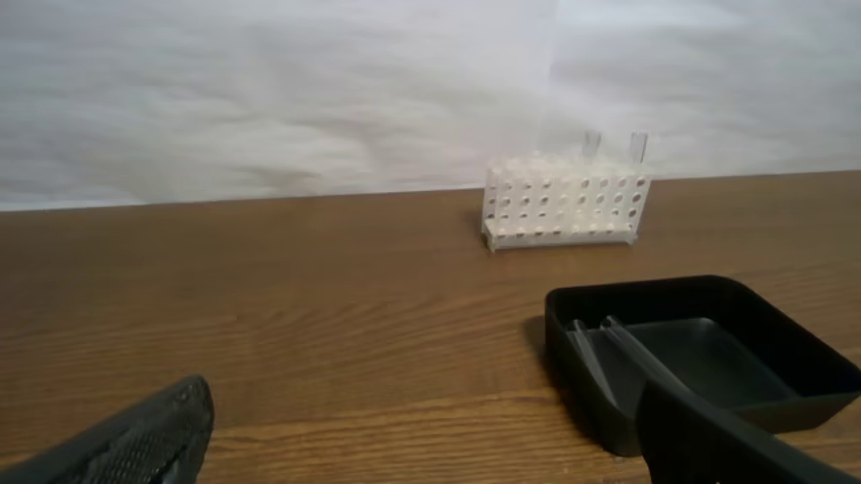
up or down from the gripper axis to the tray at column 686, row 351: down
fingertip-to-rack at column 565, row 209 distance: 42.3 centimeters
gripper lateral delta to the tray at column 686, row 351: right by 21.3 centimeters
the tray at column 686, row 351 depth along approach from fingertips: 21.6 centimeters
